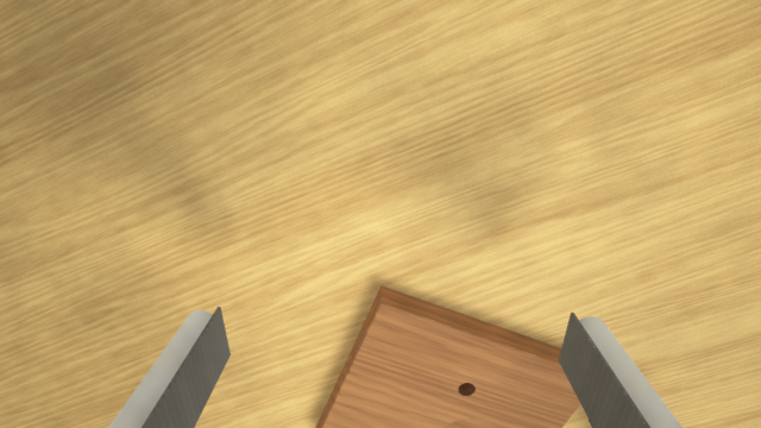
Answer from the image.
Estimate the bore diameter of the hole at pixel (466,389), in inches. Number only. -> 0.3
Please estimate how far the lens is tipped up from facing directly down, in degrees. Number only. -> 22
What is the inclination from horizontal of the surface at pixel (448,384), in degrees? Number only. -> 0
